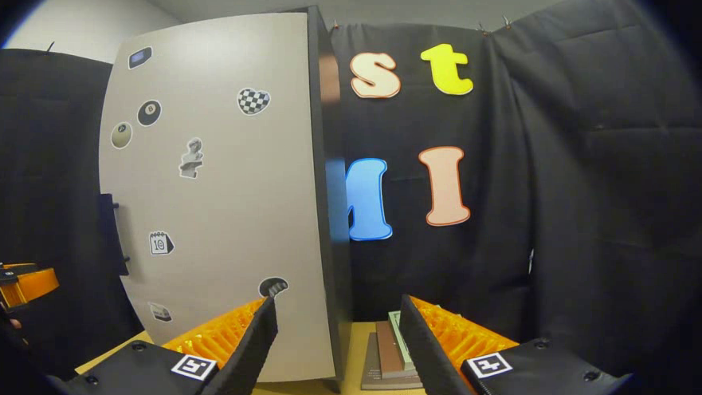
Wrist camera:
- which nearer the spot at <378, 120> or the spot at <427, 345>: spot at <427, 345>
- which nearer the spot at <364, 41> or the spot at <517, 212>: spot at <517, 212>
- which nearer the spot at <359, 361> or the spot at <425, 145>: spot at <359, 361>
